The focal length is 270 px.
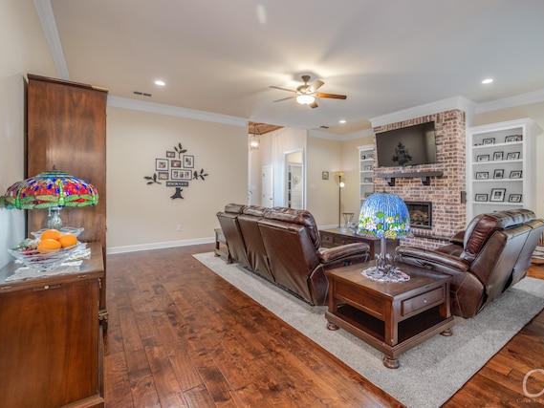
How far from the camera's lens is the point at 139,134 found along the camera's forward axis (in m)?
5.43

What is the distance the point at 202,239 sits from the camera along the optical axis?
242 inches

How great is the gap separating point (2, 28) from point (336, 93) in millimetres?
4332

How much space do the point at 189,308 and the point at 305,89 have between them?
3.40m

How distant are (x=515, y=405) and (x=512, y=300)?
1.81 meters

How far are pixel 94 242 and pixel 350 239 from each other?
3.20m

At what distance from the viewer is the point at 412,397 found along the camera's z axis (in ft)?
4.86

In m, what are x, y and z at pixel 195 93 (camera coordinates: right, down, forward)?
(-1.35, -1.98, 4.85)

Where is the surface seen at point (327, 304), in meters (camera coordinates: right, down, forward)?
(0.56, 1.00, 2.65)

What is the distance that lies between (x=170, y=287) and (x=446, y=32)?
435cm

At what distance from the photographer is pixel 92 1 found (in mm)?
2578

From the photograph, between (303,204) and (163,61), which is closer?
(163,61)

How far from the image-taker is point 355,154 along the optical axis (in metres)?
8.06

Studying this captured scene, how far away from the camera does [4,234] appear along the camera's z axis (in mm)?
1650

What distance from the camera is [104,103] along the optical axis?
231 cm

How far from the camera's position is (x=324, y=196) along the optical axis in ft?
26.6

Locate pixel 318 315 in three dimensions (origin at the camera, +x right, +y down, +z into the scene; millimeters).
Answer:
(445, 1050, 2501)

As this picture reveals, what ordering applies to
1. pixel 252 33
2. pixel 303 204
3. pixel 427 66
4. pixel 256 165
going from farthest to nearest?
pixel 256 165 > pixel 303 204 > pixel 427 66 > pixel 252 33

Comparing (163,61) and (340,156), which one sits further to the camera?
(340,156)

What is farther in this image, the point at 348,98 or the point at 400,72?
the point at 348,98

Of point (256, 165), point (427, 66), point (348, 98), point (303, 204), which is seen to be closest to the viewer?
point (427, 66)

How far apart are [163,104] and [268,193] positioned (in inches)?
181

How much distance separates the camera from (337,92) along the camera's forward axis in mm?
4781
